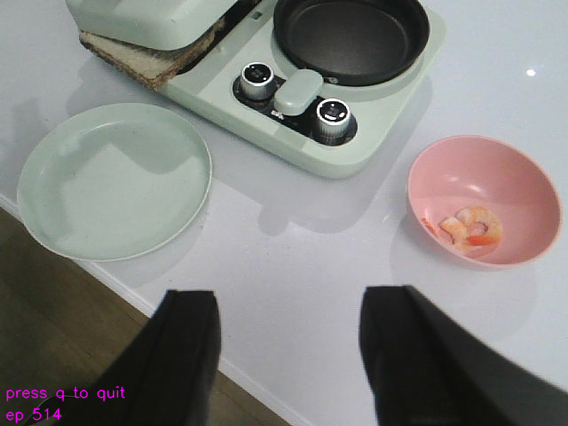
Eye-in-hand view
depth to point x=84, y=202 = 17.0 in
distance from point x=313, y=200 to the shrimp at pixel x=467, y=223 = 5.8 in
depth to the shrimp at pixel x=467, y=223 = 16.5 in
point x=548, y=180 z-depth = 15.6 in
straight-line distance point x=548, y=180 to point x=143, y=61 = 15.6 in
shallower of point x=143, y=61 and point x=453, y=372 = point x=453, y=372
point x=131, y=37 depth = 16.5 in
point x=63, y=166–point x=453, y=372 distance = 18.0 in
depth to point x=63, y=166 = 17.8 in
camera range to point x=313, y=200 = 17.6 in
